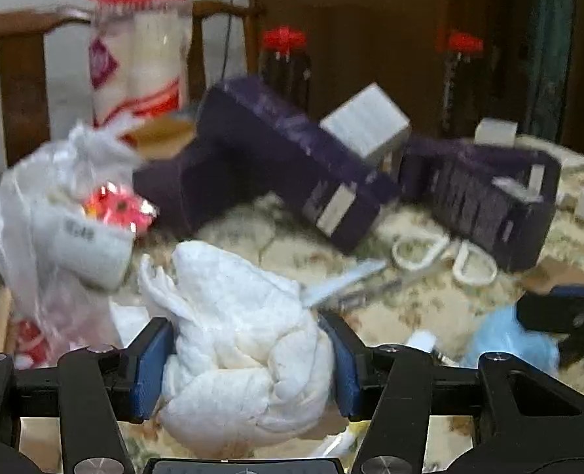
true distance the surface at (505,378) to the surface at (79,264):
29cm
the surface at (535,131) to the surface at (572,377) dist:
122cm
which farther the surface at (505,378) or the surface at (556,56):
the surface at (556,56)
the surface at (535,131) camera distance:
129cm
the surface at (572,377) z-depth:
27cm
